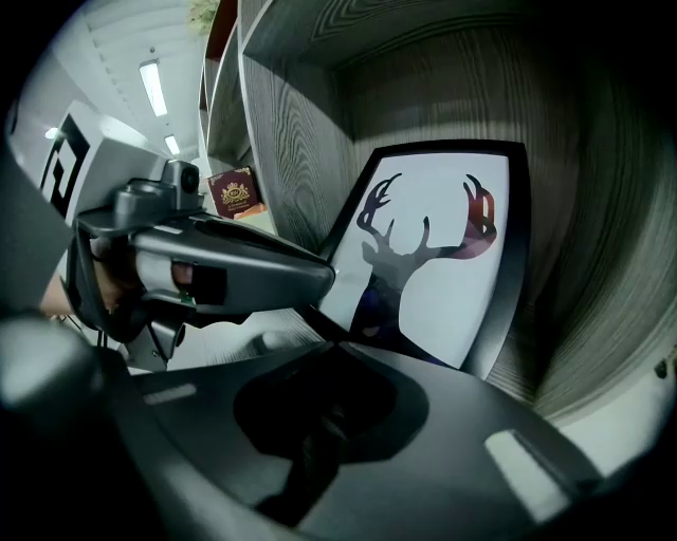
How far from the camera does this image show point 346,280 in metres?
0.132

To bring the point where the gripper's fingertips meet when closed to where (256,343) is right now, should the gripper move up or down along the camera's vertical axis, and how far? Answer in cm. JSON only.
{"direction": "down", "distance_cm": 2.0}

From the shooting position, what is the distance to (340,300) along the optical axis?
0.128m

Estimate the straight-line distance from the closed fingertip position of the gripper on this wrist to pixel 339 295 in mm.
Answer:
38

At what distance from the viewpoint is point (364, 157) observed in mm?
185

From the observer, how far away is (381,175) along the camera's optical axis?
0.144 metres

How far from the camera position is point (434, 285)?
9.0 centimetres

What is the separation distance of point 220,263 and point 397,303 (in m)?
0.101

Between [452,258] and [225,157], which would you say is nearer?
[452,258]

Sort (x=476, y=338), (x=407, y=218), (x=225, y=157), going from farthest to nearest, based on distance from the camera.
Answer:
(x=225, y=157), (x=407, y=218), (x=476, y=338)

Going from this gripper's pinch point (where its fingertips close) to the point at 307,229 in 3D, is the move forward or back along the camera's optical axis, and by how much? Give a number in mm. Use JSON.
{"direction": "forward", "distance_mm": 73}

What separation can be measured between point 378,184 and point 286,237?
0.356 ft

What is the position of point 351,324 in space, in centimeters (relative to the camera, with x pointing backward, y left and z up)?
(-11.7, -0.9, -4.5)

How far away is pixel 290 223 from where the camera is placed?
6.43 inches

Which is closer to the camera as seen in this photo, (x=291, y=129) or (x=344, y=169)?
(x=291, y=129)

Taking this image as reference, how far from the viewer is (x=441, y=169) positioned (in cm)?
10.5

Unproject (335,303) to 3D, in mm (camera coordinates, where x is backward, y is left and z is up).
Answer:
(-129, 3, -31)

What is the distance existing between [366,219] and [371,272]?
0.167 feet

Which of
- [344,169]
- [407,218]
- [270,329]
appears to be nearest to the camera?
[407,218]

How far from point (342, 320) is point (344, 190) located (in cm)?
16.2

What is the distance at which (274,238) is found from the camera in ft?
0.359

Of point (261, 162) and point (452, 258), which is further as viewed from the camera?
point (261, 162)

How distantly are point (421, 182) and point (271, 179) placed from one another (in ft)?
0.442

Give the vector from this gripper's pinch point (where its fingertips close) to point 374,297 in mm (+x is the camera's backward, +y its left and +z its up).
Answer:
(-5, -32, 30)

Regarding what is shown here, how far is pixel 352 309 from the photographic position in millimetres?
118

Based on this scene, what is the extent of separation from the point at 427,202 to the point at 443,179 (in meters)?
0.025

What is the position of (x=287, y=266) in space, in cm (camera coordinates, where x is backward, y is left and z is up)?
(-7.7, 2.6, -0.1)
